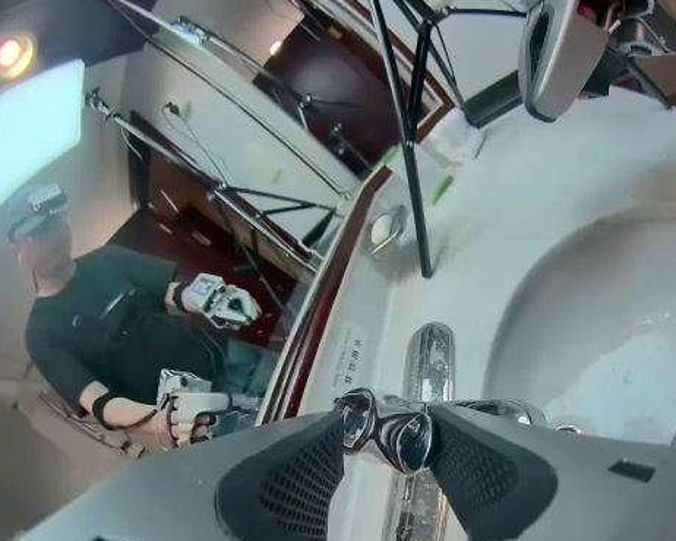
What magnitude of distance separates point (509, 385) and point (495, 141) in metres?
0.560

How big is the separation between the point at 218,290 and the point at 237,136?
2.000 ft

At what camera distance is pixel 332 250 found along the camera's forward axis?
1.134ft

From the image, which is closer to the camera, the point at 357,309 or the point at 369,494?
the point at 369,494

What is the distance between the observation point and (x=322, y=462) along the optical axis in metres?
0.075

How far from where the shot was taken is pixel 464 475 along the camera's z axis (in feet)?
0.191

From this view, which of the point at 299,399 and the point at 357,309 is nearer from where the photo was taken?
the point at 299,399

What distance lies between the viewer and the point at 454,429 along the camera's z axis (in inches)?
2.82

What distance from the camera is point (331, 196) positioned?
0.844m

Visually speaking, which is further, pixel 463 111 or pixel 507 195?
pixel 463 111

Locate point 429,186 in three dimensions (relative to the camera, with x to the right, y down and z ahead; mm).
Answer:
(199, -197, 461)

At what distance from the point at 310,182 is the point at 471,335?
784mm

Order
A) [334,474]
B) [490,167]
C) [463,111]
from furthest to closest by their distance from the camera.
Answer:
[463,111] → [490,167] → [334,474]

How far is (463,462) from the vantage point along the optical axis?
0.061 metres

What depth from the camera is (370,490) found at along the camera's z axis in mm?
171

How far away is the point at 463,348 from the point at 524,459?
188mm

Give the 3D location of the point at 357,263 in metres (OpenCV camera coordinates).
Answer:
(0.031, -0.011, 0.357)

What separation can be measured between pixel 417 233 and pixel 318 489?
30.9cm

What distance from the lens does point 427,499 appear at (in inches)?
4.83

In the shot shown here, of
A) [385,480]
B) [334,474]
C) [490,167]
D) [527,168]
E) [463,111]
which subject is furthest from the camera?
[463,111]

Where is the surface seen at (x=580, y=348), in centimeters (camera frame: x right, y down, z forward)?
(20.8, 6.3, 11.3)

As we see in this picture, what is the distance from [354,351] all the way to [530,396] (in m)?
0.215

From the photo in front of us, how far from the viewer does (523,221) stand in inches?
9.25
